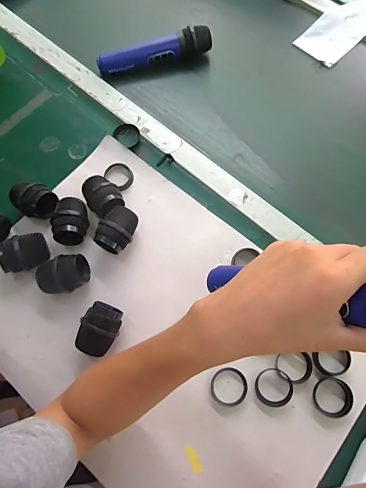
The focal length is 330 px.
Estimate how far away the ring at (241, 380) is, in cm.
40.2
